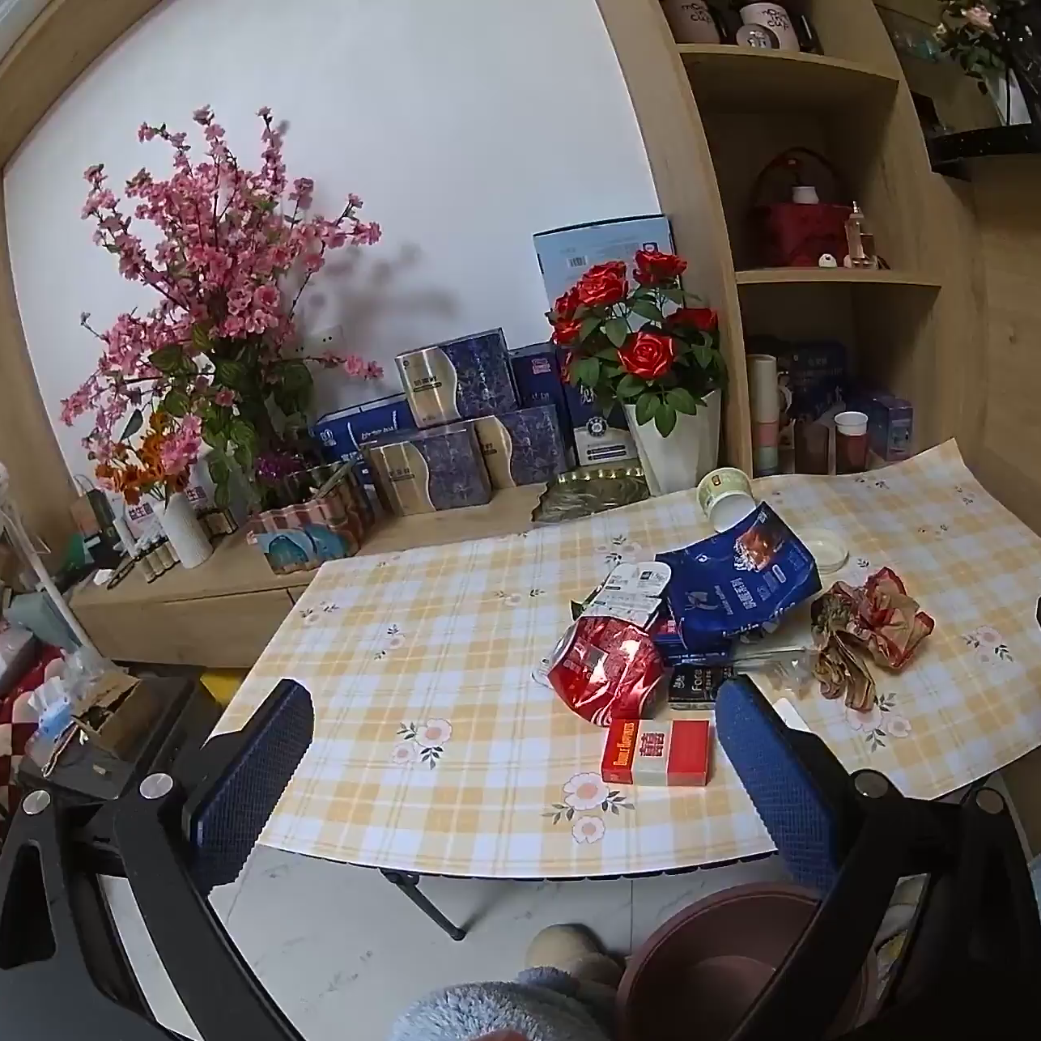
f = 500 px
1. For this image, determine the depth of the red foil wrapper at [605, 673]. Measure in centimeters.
44.7
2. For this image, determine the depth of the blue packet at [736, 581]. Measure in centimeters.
46.8
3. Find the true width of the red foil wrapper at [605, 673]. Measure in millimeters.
93
